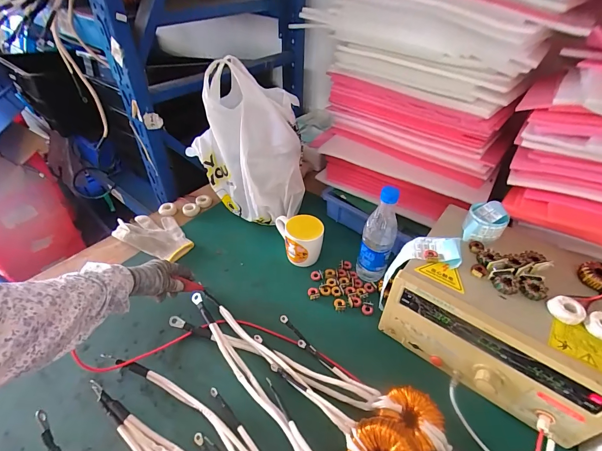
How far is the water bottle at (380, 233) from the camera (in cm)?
65.4
